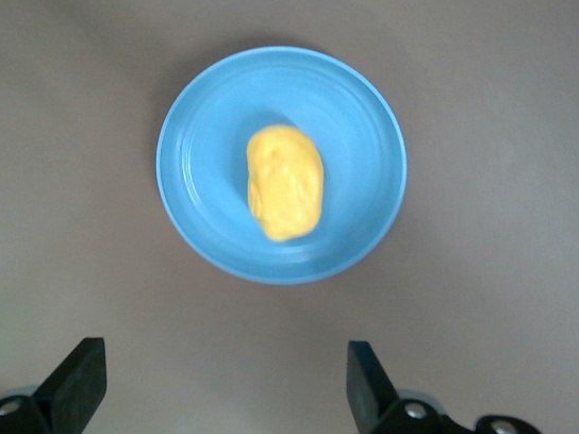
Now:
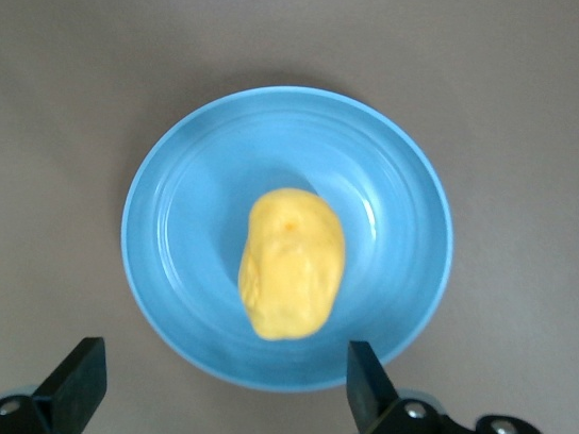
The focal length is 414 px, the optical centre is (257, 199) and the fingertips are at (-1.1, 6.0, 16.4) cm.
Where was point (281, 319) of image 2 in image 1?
[282, 222]
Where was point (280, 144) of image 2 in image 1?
[263, 93]
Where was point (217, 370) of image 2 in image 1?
[246, 272]
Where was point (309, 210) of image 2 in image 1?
[286, 138]
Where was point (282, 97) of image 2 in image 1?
[260, 56]
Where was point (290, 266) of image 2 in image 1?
[279, 182]
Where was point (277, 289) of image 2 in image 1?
[274, 200]
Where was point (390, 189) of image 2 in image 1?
[353, 114]
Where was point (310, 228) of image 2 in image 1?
[289, 151]
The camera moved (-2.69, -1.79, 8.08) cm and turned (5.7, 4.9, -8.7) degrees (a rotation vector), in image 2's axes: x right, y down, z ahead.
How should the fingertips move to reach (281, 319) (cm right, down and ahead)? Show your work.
Match in image 1: (282, 222)
Lens distortion: small
Corrected for the turn = (282, 222) rotated by (-5.7, -4.9, 8.7) degrees = (240, 264)
Disparity in y = 264 − 319 = -55 px
Pixels from centre = 264 − 199 = 65 px
Depth = (focal length × move down − pixels from centre × move ahead) / disparity = (414 × (-1.79) − 65 × 8.08) / (-55) = (-741.06 − 525.2) / (-55) = -1266.26 / (-55) = 23.0 cm
Right of the camera = (x − centre x) × depth / focal length = (281 − 257) × 23.0 / 414 = 1.3 cm
Down from the camera = (y − centre y) × depth / focal length = (319 − 199) × 23.0 / 414 = 6.7 cm
Offset = (right, down, depth) − fingertips = (1.3, 6.7, 23.0) − (-1.1, 6.0, 16.4) = (2.4, 0.7, 6.6) cm
If I closed now, would that point be between the fingertips? no
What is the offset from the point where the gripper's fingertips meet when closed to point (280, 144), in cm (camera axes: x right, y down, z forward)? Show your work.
Match in image 1: (263, 93)
Lens distortion: small
Corrected for the turn = (263, 93) rotated by (-5.7, -4.9, 8.7) degrees = (240, 135)
Disparity in x = 240 − 280 = -40 px
Pixels from centre = 240 − 257 = -17 px
Depth = (focal length × move right − pixels from centre × move ahead) / disparity = (414 × (-2.69) − (-17) × 8.08) / (-40) = (-1113.66 − (-137.36)) / (-40) = -976.3 / (-40) = 24.4 cm
Right of the camera = (x − centre x) × depth / focal length = (280 − 257) × 24.4 / 414 = 1.4 cm
Down from the camera = (y − centre y) × depth / focal length = (144 − 199) × 24.4 / 414 = -3.2 cm
Offset = (right, down, depth) − fingertips = (1.4, -3.2, 24.4) − (-1.1, 6.0, 16.4) = (2.5, -9.2, 8.0) cm
If I closed now, would that point be between the fingertips? no
